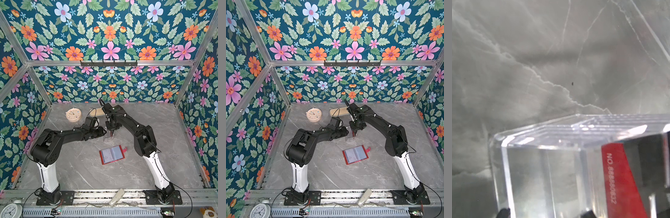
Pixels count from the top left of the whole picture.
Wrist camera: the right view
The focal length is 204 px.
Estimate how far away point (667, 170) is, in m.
0.097
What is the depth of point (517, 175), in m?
0.109
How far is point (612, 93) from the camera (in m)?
0.155
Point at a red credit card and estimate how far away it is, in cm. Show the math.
Position in the image: (620, 188)
Endpoints: (608, 216), (646, 212)
Span in pixels = sqrt((646 - 608)^2 + (216 - 212)^2) = 38 px
Real span: about 2.1 cm
Distance = focal length * real span / span in pixels = 204 * 2.1 / 38 = 11.3 cm
